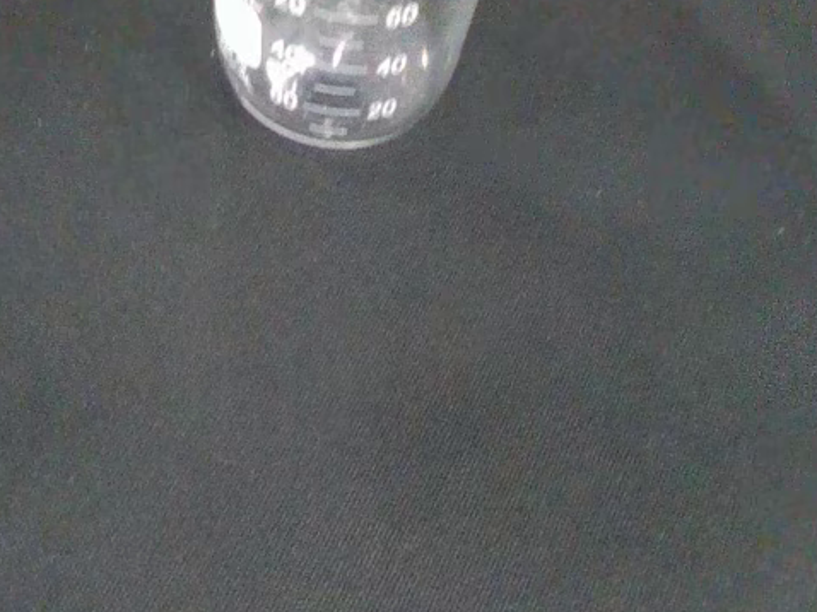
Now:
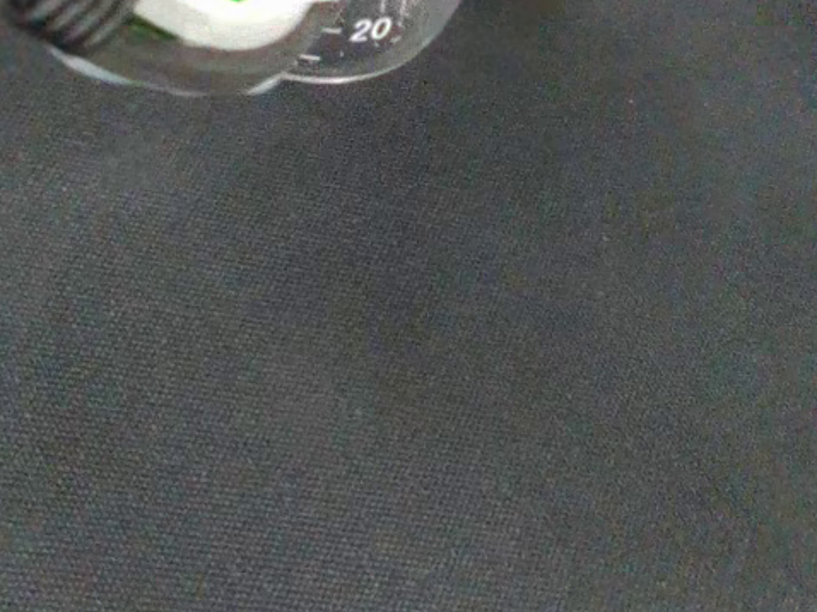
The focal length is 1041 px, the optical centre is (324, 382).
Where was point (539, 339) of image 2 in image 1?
[510, 374]
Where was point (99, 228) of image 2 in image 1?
[184, 290]
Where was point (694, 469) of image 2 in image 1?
[627, 476]
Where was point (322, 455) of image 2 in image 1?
[337, 457]
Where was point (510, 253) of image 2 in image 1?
[492, 308]
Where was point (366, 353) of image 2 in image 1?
[375, 382]
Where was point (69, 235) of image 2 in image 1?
[162, 295]
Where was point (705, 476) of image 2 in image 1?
[635, 481]
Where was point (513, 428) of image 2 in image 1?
[484, 441]
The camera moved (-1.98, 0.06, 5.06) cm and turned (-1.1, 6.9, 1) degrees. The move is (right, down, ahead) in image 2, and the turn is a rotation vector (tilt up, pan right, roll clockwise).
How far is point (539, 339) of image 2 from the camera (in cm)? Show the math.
Same point in image 1: (510, 374)
Lens distortion: small
Without the rotation = (510, 374) rotated by (1.1, -6.9, -1) degrees = (382, 352)
Disparity in x = 382 - 539 = -157 px
Pixels from centre = 382 - 324 = 58 px
Depth = (focal length × move right - pixels from centre × move ahead) / disparity = (1041 × (-1.98) - 58 × 5.06) / (-157) = (-2061.18 - 293.48) / (-157) = -2354.66 / (-157) = 15.0 cm
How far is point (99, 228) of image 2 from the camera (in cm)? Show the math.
Same point in image 1: (184, 290)
Lens distortion: small
Without the rotation = (184, 290) rotated by (1.1, -6.9, -1) degrees = (51, 271)
Disparity in x = 51 - 99 = -48 px
Pixels from centre = 51 - 324 = -273 px
Depth = (focal length × move right - pixels from centre × move ahead) / disparity = (1041 × (-1.98) - (-273) × 5.06) / (-48) = (-2061.18 - (-1381.38)) / (-48) = -679.8 / (-48) = 14.2 cm
